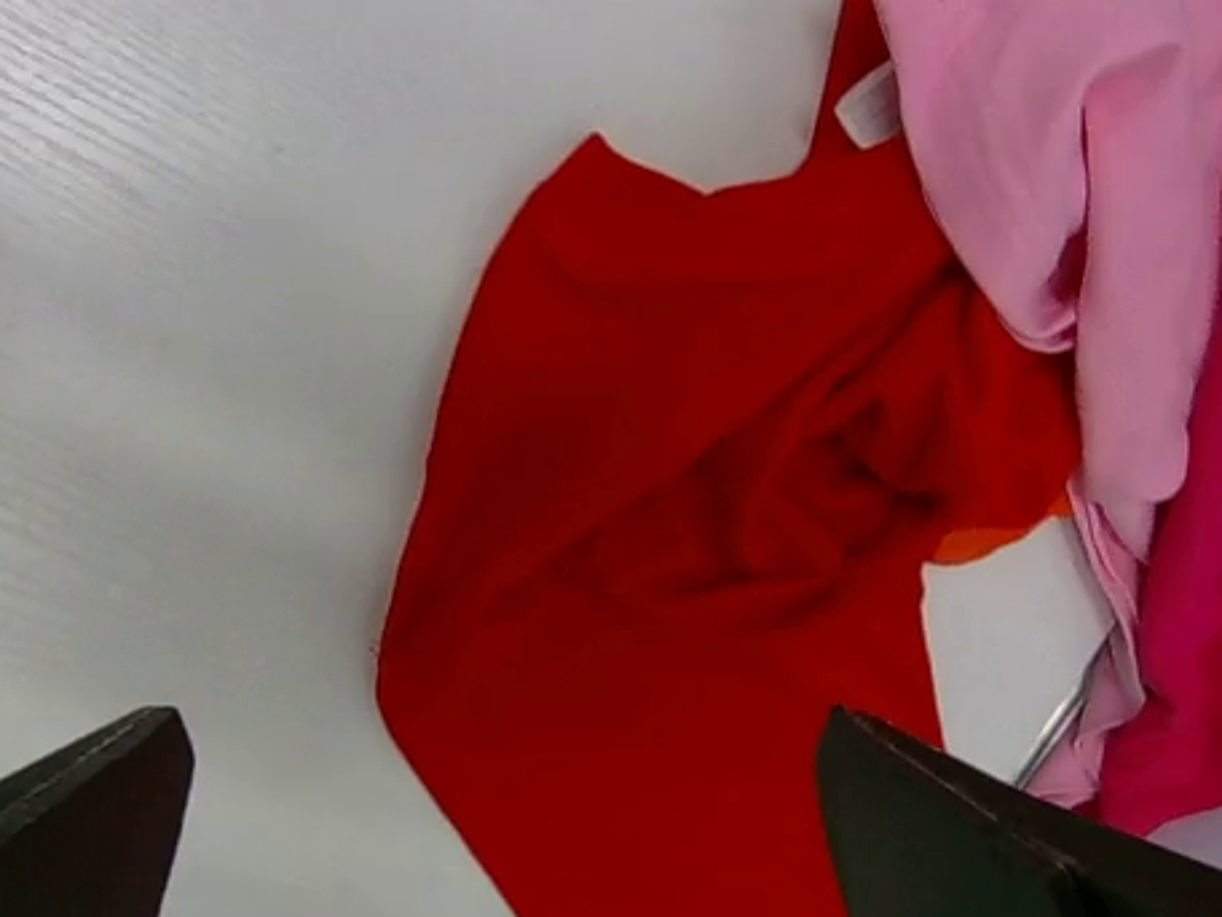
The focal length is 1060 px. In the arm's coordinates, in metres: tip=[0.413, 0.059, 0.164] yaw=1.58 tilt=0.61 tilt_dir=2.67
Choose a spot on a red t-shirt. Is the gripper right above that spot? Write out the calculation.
Red t-shirt: pixel (692, 668)
Where the gripper would land: (327, 483)
Gap right in the picture ≈ 0.111 m
Gap up in the picture ≈ -0.069 m
Picture right, in the arm's axes = (cos(yaw), sin(yaw)) = (cos(1.58), sin(1.58)) = (-0.009, 1.000)
Picture up, in the arm's axes = (-sin(yaw), cos(yaw)) = (-1.000, -0.009)
Move = gap right · picture right + gap up · picture up = 0.111 · (-0.009, 1.000) + (-0.069) · (-1.000, -0.009) = (0.068, 0.112) m
Goal = tip + move = (0.413, 0.059) + (0.068, 0.112) = (0.481, 0.171) m
Distance to move = √(0.068² + 0.112²) = 0.131 m
Lined up (within 0.02 m)? 0.131 ≥ 0.02, so no
